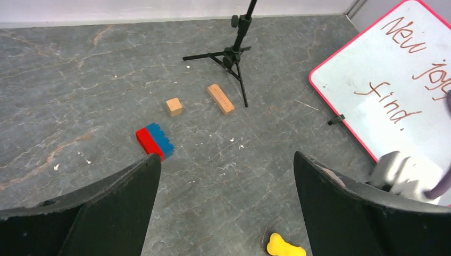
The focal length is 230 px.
[request] Would the red-and-blue brick at <154, 141> turn out too wide for fingers spreading to 2 cm?
(A) No (B) Yes
[reply] (B)
[request] Looking at the picture, would you say the black clip is left or right of the red-and-blue brick at <154, 141>?
(A) left (B) right
[reply] (B)
[request] How do I get the red-and-blue brick at <154, 141> to the location of the glossy whiteboard at <381, 82>? Answer in camera directions: left/right, up/down, forward/back.
(A) 49.3 cm right, 13.2 cm down and 12.9 cm forward (B) 49.3 cm left, 13.2 cm up and 12.9 cm forward (C) 49.3 cm left, 13.2 cm down and 12.9 cm forward (D) 49.3 cm right, 13.2 cm up and 12.9 cm forward
[reply] (D)
